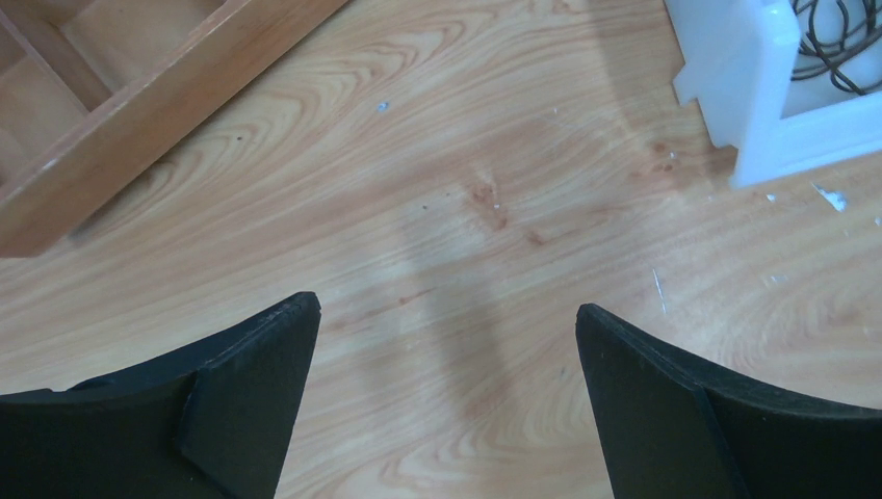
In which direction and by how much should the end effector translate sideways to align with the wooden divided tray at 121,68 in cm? 18.3 cm left
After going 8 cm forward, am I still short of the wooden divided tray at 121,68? yes
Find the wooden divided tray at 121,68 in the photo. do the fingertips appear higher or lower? lower
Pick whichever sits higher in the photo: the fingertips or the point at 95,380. the fingertips
